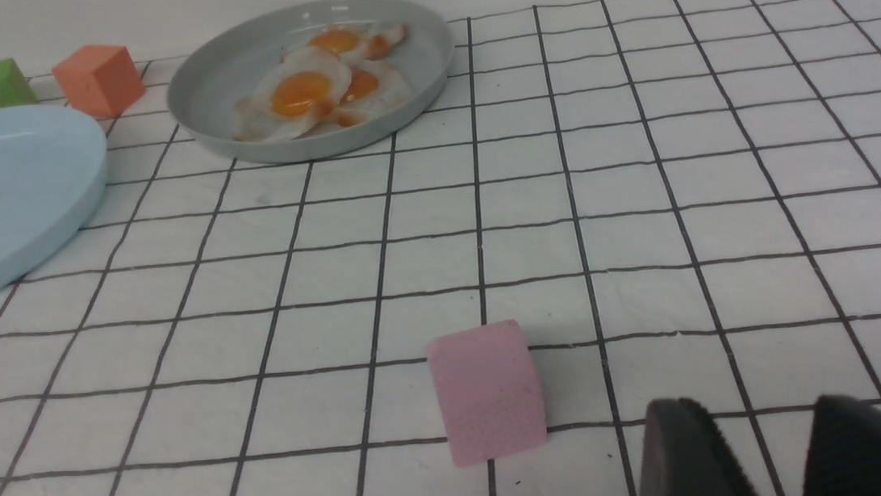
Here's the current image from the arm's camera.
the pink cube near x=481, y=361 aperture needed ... 4cm
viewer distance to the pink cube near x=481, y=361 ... 26cm
